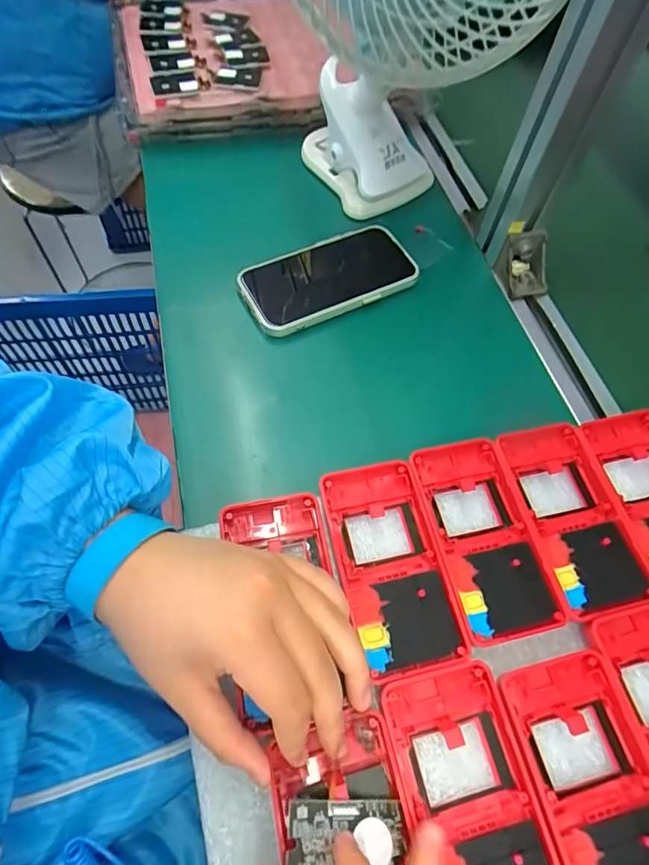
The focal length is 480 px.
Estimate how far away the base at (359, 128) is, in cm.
46.4
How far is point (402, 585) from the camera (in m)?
0.280
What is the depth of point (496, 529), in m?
0.294
